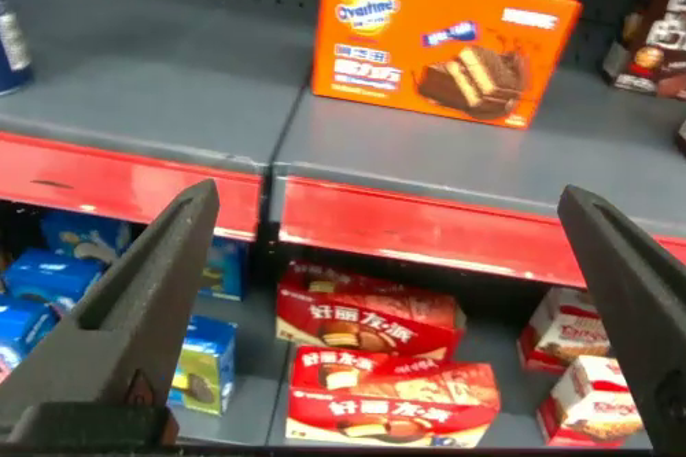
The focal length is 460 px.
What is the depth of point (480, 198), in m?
0.29
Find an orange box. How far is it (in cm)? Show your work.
Location: (442, 37)
Edges: (319, 19), (557, 60)
Size in the image = sqrt((557 - 319)^2 + (60 - 19)^2) = 242 px
Actual size: about 18.0 cm
Distance from the camera = focal length * actual size / size in the image = 460 * 18.0 / 242 = 34.2 cm
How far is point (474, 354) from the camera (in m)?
0.68
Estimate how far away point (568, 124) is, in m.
0.41
